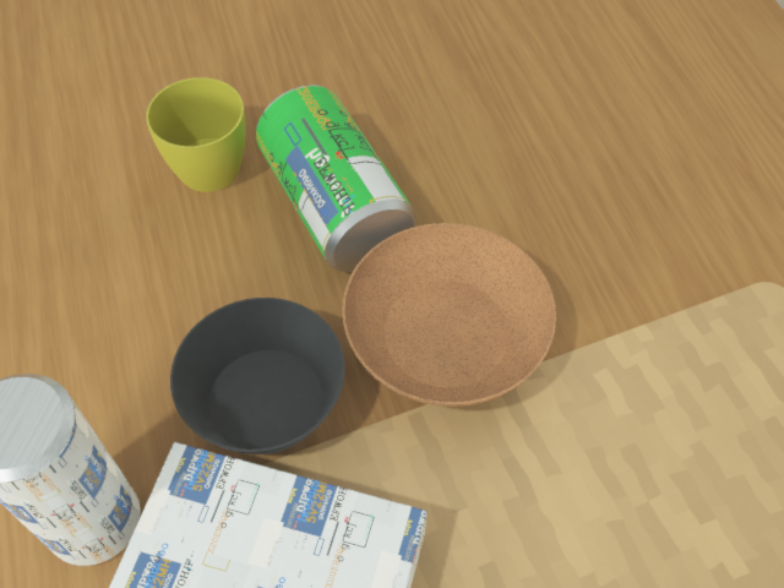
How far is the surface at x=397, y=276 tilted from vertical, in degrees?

48

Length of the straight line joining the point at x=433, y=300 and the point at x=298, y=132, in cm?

14.2

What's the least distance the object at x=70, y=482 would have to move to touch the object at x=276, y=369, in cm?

4.2

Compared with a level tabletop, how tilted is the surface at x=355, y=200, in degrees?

10

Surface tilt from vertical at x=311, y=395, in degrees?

90

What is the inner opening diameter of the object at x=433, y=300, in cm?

12.7

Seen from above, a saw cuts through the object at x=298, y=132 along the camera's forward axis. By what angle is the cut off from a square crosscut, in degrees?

62

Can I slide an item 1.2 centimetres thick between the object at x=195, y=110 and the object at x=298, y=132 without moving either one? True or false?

False

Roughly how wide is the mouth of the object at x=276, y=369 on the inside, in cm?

9.8

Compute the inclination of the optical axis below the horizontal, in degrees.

57

